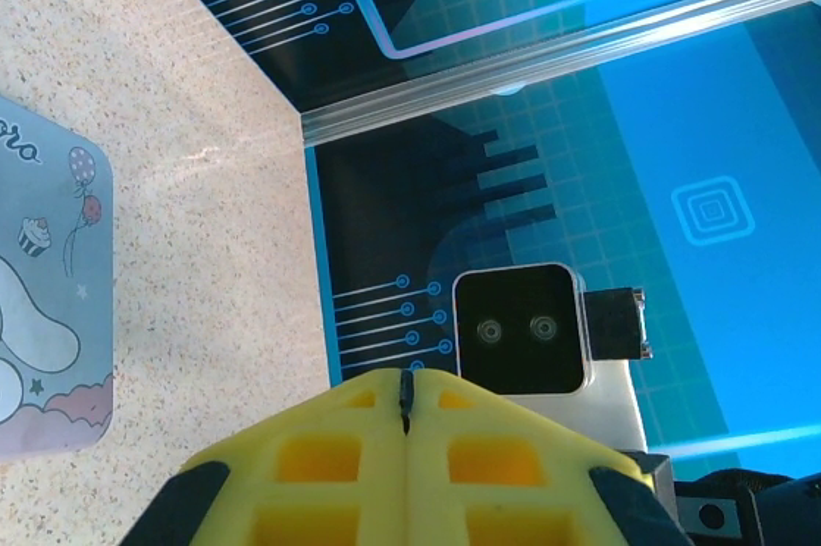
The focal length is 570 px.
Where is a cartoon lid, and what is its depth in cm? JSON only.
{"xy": [19, 187], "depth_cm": 21.1}
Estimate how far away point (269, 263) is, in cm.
58.1
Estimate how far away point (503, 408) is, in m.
0.076
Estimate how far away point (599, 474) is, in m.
0.061
